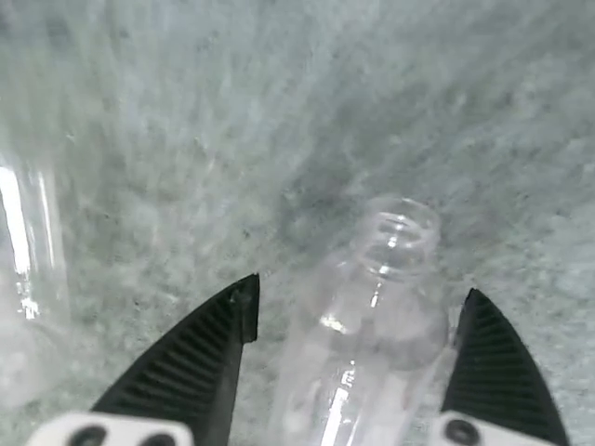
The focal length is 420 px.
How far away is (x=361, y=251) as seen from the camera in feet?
0.433

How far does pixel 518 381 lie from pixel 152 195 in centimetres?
10.7

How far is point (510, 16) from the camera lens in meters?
0.101

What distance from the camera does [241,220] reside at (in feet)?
0.423

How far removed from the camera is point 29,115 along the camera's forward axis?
0.389 feet

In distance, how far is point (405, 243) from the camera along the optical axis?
0.129 m

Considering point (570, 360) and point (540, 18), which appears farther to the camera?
point (570, 360)

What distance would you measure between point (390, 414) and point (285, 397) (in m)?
0.040

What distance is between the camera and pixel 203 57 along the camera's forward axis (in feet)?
0.357

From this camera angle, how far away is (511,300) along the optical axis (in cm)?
13.7

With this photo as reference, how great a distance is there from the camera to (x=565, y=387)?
153 millimetres

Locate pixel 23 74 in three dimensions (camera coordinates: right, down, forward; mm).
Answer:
(-76, -41, 114)

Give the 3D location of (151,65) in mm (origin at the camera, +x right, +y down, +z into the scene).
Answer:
(-40, -42, 111)

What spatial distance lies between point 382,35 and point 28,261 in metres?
0.131

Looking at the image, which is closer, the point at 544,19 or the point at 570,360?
the point at 544,19

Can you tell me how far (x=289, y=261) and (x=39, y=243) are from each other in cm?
8.2

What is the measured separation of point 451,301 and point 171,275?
0.093 metres

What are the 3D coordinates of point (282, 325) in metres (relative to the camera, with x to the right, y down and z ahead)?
(-0.008, 0.036, 0.147)

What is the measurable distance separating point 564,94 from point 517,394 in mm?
75

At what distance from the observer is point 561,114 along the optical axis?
11.0 centimetres
